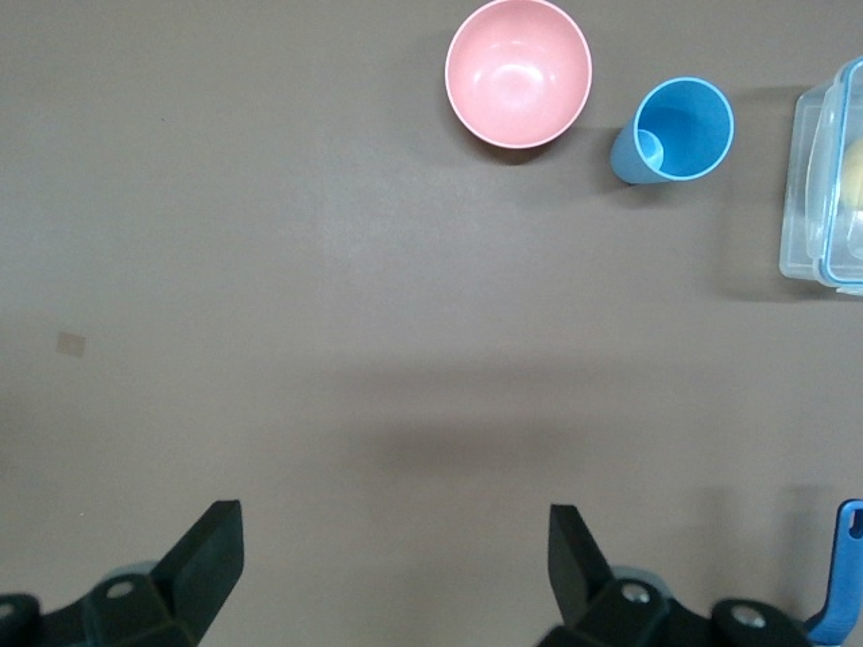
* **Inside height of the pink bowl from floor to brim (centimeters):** 3.9
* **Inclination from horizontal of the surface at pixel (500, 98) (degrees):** 6
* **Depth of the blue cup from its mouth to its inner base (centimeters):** 10.2
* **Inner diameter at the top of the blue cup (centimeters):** 7.6
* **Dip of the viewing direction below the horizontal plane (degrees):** 84
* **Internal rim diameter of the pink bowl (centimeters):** 12.9
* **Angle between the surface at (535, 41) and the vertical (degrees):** 48
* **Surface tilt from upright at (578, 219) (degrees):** 90
